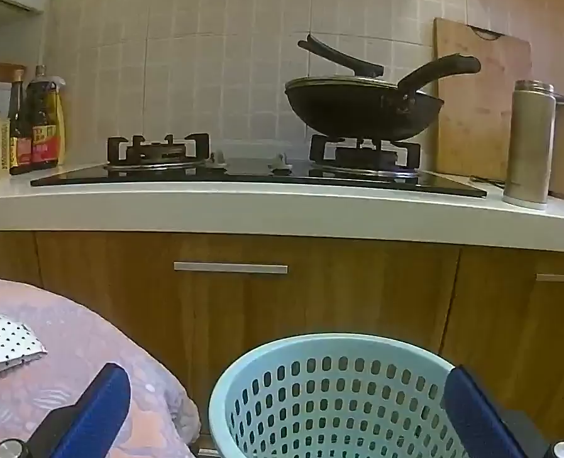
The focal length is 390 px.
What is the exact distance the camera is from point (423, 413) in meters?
0.397

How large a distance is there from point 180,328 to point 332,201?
0.267m

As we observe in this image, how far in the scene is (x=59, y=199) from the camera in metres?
0.452

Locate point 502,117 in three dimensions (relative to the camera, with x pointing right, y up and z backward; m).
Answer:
(0.601, 0.322, -0.912)

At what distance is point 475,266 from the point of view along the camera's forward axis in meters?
0.474

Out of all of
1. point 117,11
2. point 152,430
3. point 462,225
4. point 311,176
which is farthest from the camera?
point 117,11

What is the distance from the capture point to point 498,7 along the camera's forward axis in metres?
0.879

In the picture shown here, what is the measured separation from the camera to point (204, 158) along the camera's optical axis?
757mm

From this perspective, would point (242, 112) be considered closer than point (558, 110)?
No

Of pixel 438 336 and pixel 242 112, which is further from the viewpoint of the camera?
pixel 242 112

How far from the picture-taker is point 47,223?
46.1 cm

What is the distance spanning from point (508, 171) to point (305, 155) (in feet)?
1.932

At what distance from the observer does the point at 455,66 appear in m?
0.410

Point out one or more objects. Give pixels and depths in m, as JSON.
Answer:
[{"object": "light-blue basket", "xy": [342, 447], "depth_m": 0.465}, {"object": "kitchen counter", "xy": [229, 213], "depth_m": 0.452}, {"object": "wok", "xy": [360, 107], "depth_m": 0.619}]

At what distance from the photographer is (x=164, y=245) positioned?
47.4 cm

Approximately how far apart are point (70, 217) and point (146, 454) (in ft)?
1.191

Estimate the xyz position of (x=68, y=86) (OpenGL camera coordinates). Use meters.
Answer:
(-0.627, 0.435, -0.967)

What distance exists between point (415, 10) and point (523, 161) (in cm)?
66.8
